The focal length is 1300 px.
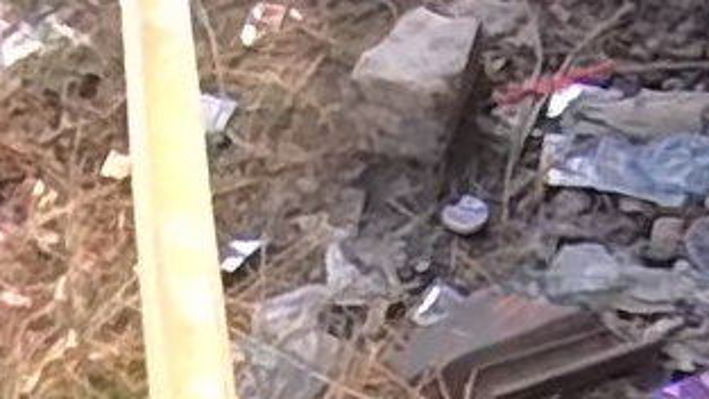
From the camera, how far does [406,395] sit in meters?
1.037

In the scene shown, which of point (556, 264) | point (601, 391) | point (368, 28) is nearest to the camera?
point (601, 391)

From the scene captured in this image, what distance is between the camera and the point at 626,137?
1268 mm

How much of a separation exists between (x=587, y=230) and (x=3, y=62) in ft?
1.946

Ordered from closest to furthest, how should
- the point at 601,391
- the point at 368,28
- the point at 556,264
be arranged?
the point at 601,391 → the point at 556,264 → the point at 368,28

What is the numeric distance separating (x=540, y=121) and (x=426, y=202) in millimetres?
166

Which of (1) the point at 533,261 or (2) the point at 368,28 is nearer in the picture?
(1) the point at 533,261

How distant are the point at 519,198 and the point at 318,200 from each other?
19.2 centimetres

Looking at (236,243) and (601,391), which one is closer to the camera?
(601,391)

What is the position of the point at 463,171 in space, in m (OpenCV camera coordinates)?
(0.104, -0.027, 1.242)

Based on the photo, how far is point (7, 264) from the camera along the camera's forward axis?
3.728 ft

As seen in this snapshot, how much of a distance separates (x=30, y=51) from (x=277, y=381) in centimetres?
47.4

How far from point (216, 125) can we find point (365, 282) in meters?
0.223

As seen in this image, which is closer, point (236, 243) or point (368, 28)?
point (236, 243)

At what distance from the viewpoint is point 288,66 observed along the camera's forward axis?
4.381 ft

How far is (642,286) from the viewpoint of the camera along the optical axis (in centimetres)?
113.2

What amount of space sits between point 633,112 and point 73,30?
22.57 inches

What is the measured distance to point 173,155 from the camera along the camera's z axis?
1.688 feet

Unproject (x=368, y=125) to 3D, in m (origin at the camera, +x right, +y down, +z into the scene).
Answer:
(0.013, -0.069, 1.226)

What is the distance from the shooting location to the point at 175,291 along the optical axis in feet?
1.527

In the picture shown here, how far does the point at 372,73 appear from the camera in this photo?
1220 millimetres

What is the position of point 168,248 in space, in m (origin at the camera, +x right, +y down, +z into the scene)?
(-0.068, 0.018, 0.481)

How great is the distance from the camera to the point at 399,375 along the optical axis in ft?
3.462
